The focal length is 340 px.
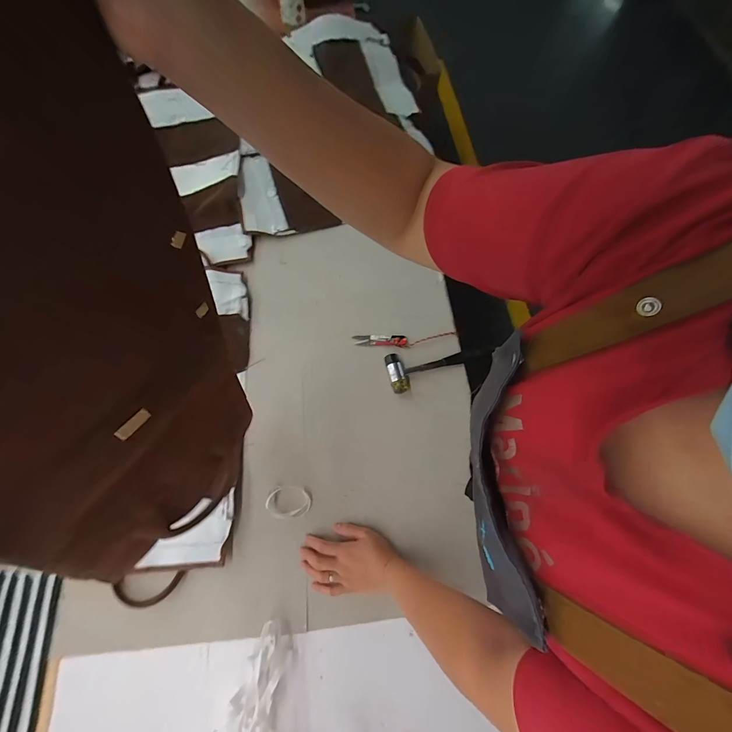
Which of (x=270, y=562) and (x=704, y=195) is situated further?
(x=270, y=562)

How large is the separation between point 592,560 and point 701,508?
6.0 cm

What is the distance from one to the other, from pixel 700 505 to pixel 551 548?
0.08m

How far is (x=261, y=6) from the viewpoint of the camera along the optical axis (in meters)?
1.22

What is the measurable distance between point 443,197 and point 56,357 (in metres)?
0.33

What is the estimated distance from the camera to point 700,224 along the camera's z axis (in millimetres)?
161

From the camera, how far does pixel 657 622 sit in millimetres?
159

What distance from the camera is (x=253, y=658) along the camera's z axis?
0.46 meters

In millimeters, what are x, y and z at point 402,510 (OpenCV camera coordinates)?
(59, 235, 549)

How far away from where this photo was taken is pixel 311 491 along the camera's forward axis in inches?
21.90

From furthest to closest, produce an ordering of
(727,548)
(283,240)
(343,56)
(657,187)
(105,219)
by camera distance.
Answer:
(343,56) > (283,240) > (105,219) > (657,187) > (727,548)

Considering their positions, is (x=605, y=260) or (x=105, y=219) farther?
(x=105, y=219)

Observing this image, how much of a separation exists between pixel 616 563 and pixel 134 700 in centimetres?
65.4

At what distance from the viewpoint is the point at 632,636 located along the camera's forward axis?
166mm

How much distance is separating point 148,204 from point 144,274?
0.183 feet

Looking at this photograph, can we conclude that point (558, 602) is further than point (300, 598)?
No

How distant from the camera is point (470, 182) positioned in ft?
0.86

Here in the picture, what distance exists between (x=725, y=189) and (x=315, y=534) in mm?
575

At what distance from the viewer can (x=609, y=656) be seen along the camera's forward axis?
0.564 ft

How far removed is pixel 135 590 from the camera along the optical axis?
1.623 feet

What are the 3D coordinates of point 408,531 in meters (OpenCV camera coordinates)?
(0.067, 0.263, 0.536)

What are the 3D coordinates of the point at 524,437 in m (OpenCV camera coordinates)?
(0.114, 0.052, 0.244)

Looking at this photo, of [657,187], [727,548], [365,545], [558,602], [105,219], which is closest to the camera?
[727,548]
